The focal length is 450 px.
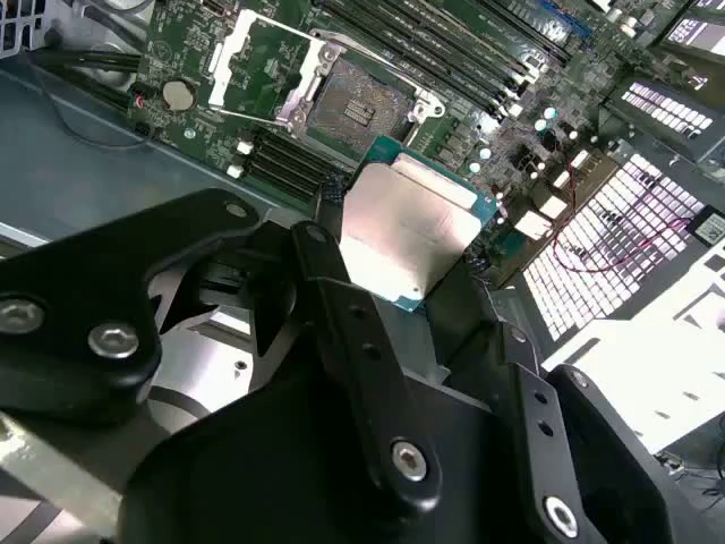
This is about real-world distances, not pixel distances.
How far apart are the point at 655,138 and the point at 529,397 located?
0.234 m

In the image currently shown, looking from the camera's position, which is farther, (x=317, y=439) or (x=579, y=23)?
(x=579, y=23)

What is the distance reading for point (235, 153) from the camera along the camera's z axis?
33.1cm

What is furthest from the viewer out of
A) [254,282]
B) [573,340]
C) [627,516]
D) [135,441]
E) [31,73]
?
[31,73]

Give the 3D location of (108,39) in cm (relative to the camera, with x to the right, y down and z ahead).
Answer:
(-17.3, -15.8, 30.4)

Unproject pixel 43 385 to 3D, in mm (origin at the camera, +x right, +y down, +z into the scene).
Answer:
(-39, 14, 55)

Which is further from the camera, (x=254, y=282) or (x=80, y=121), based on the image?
(x=80, y=121)

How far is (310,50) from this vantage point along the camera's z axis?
11.22 inches

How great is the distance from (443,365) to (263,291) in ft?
0.190

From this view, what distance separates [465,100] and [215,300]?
0.850 feet

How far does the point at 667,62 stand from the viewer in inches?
9.91

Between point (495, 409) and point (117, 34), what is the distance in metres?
0.339

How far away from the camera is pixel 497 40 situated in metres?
0.283

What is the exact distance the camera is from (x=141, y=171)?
0.295 metres

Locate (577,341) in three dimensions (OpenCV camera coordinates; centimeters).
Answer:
(12.3, 4.1, 25.5)

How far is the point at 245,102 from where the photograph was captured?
12.23 inches

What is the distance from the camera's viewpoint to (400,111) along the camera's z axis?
309 millimetres

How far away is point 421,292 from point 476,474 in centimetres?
8.8

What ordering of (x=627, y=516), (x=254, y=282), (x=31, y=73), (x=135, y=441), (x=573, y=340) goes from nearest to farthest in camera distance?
(x=135, y=441) → (x=627, y=516) → (x=254, y=282) → (x=573, y=340) → (x=31, y=73)

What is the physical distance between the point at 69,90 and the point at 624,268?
0.386m

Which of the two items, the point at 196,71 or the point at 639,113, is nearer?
the point at 639,113

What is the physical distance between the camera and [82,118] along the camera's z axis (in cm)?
30.3

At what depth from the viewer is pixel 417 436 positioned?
0.215 ft
